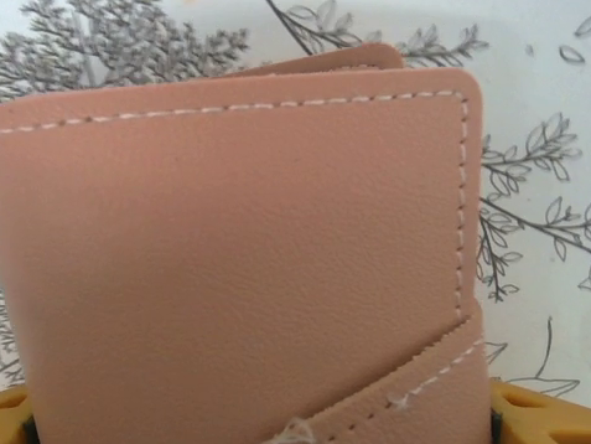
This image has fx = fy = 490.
### Find the depth of pixel column 547, row 407.
Maybe 3.1 in.

### How far away does the card holder located at column 226, row 288 sit from the point where this was shot?
Roughly 2.3 in.

### How far is pixel column 491, row 351 beyond pixel column 79, row 130 as seen from the camera?
Something like 1.7 in.

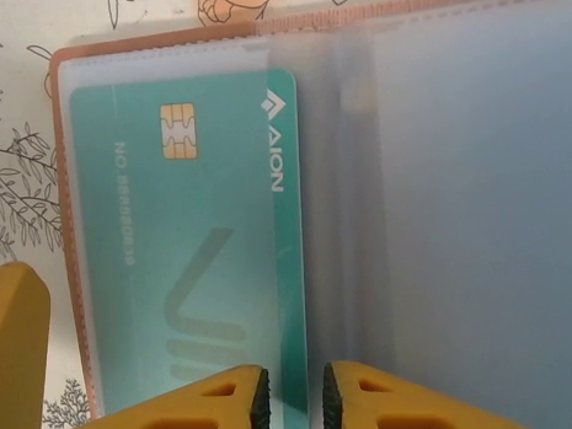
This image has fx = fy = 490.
### Find the depth of the holder located at column 145, row 37.
Maybe 4.4 in.

### How far away does pixel column 380, row 38 sit from the point where this was shot?
Roughly 3.5 in.

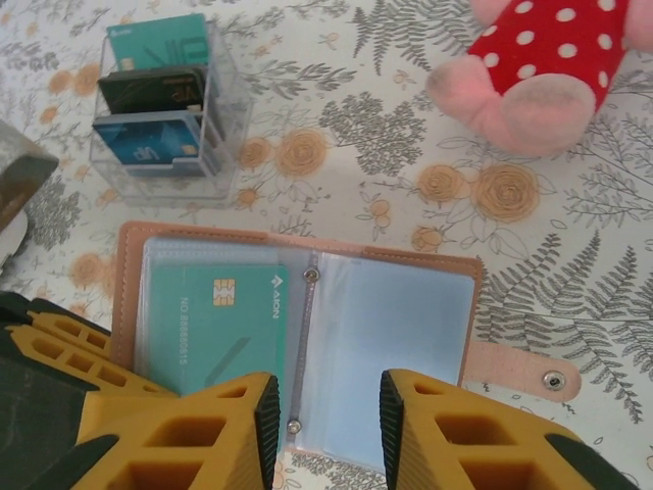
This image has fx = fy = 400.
### Find the depth of the teal credit card located at column 214, row 316.
Maybe 6.3 in.

### How far away does pixel column 451, row 99 sit from the point where this was shot?
Roughly 8.9 in.

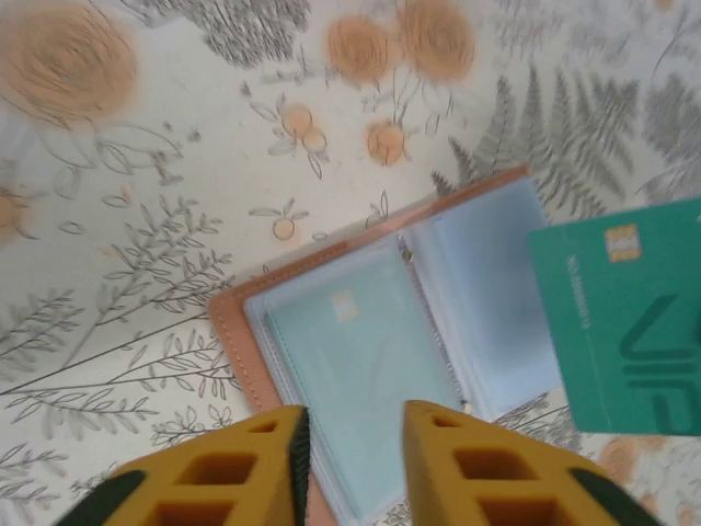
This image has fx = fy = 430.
### Find the depth of pixel column 357, row 162.
Maybe 7.0 in.

### How far away does the teal card located at column 624, row 318 sit from the point where this was shot?
Roughly 5.5 in.

